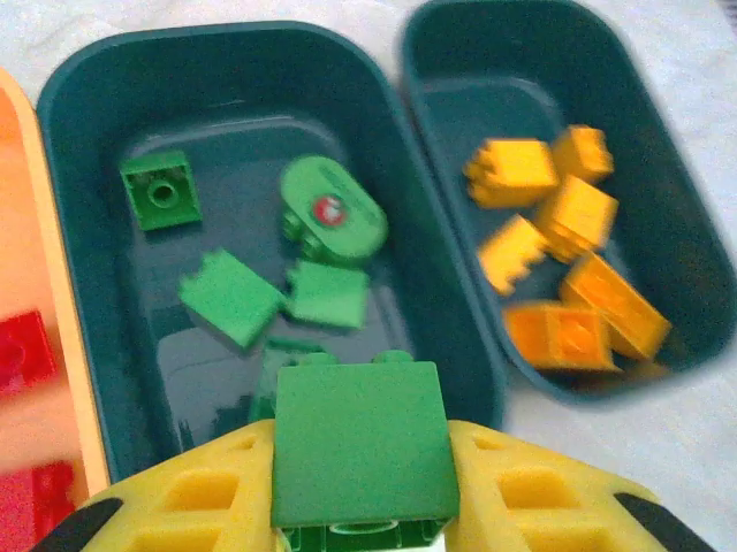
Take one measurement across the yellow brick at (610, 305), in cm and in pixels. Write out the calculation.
Actual size: about 7.2 cm
Opposite edges: (573, 269), (657, 351)
Size in pixels = sqrt((657 - 573)^2 + (351 - 269)^2) = 117 px
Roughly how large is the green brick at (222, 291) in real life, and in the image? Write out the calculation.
Actual size: about 4.0 cm
Opposite edges: (198, 272), (266, 324)
Size in pixels = sqrt((266 - 198)^2 + (324 - 272)^2) = 86 px
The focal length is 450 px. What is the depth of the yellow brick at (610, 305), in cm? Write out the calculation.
Depth = focal length * actual size / size in pixels = 450 * 7.2 / 117 = 27.7 cm
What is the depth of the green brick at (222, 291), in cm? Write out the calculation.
Depth = focal length * actual size / size in pixels = 450 * 4.0 / 86 = 20.9 cm
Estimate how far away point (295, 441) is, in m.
0.077
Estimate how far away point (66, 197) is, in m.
0.184
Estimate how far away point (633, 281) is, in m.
0.307
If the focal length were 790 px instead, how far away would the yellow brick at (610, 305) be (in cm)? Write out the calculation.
Depth = focal length * actual size / size in pixels = 790 * 7.2 / 117 = 48.6 cm
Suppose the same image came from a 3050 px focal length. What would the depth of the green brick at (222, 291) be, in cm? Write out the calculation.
Depth = focal length * actual size / size in pixels = 3050 * 4.0 / 86 = 141.9 cm
